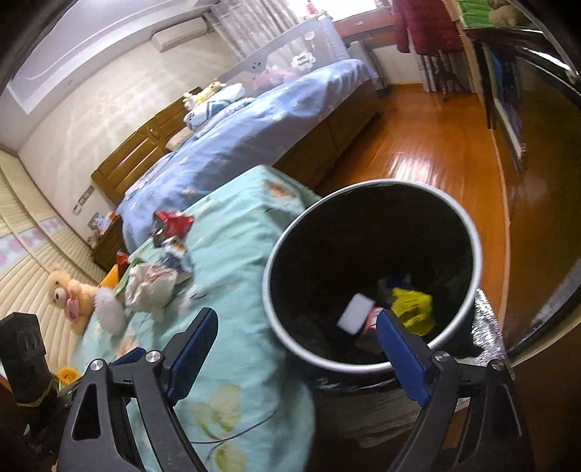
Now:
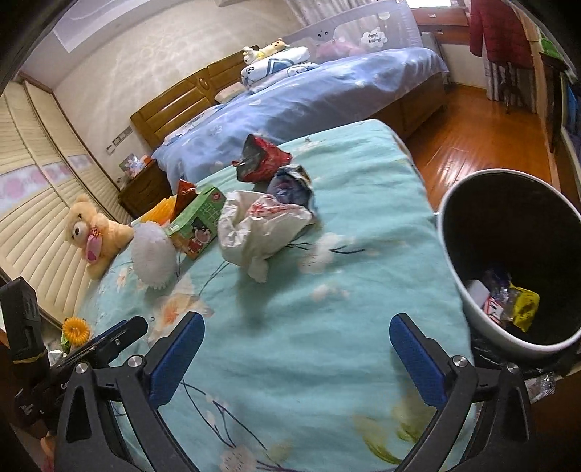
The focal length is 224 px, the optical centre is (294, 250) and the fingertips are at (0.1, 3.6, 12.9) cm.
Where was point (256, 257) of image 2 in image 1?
[154, 307]
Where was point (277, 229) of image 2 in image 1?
[157, 289]
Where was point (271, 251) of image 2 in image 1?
[163, 302]
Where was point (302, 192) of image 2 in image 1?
[175, 259]
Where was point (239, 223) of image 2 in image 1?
[137, 287]
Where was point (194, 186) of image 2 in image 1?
[127, 257]
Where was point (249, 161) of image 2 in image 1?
[160, 231]
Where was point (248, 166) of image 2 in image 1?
[161, 235]
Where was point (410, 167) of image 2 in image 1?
[260, 214]
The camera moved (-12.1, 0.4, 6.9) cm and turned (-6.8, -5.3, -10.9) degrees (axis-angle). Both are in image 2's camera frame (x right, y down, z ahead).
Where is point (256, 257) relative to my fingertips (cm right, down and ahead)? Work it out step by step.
Match in image 1: (154, 307)
Lens distortion: too large to triangulate
Depth ≈ 17.1 cm
Right of the camera = (x - centre x) · depth / focal length = (256 - 294) · 17.1 / 224 = -2.9 cm
Down from the camera = (y - centre y) · depth / focal length = (257 - 250) · 17.1 / 224 = 0.5 cm
From the fingertips = (right, down, depth) - fingertips = (-2.9, 0.5, 17.1) - (0.1, 3.6, 12.9) = (-3.0, -3.1, 4.2) cm
Between the fingers? no
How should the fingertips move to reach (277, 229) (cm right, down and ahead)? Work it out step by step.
Match in image 1: (157, 289)
Lens distortion: too large to triangulate
Depth ≈ 15.7 cm
Right of the camera = (x - centre x) · depth / focal length = (277 - 294) · 15.7 / 224 = -1.2 cm
Down from the camera = (y - centre y) · depth / focal length = (229 - 250) · 15.7 / 224 = -1.5 cm
From the fingertips = (right, down, depth) - fingertips = (-1.2, -1.5, 15.7) - (0.1, 3.6, 12.9) = (-1.3, -5.1, 2.8) cm
Between the fingers? no
